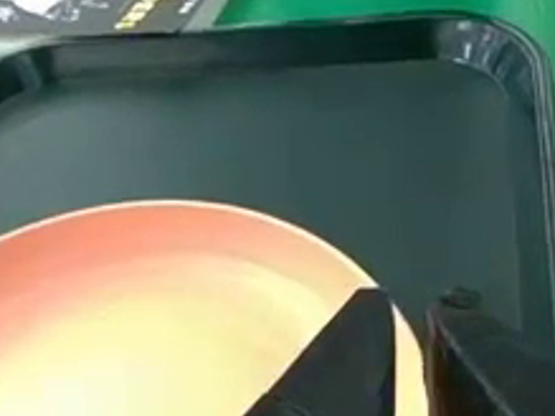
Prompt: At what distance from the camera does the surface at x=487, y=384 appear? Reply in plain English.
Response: It's about 75 millimeters away.

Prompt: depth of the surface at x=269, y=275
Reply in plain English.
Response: It's roughly 330 millimeters from the lens.

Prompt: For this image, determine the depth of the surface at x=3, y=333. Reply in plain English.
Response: Looks like 351 millimeters.

